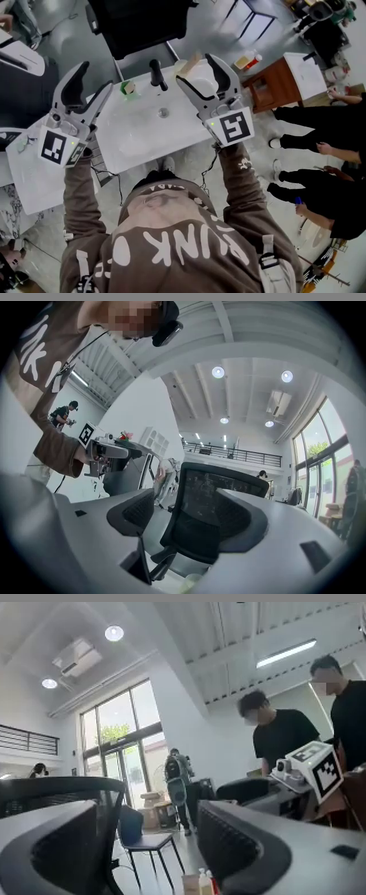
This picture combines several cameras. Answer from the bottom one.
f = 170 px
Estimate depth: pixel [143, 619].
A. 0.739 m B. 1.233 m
B
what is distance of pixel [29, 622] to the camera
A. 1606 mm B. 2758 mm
B
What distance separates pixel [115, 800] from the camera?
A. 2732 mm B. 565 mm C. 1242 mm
B
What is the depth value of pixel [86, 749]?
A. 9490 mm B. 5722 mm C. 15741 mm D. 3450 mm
B
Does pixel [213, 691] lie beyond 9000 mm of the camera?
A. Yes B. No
B
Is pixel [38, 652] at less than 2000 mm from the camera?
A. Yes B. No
B
